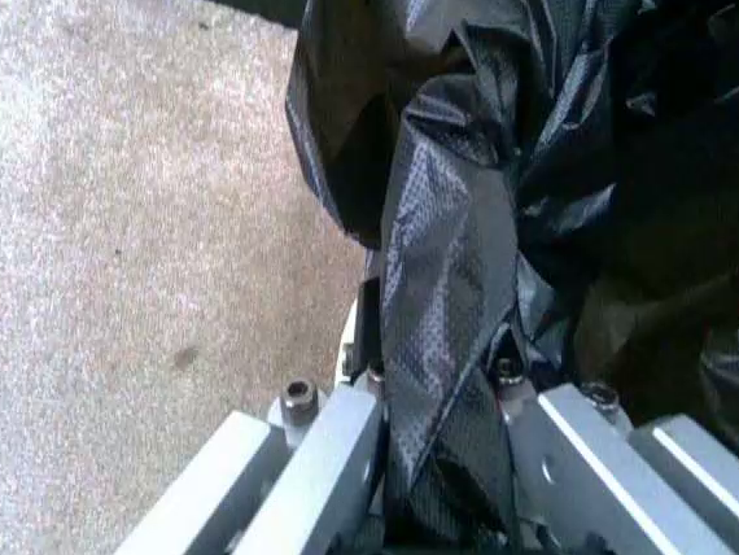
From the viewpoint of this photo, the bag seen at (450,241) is 9 cm away.
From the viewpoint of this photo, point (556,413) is 8 cm away.
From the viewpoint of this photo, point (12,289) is 34 cm away.
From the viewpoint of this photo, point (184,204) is 40 cm away.
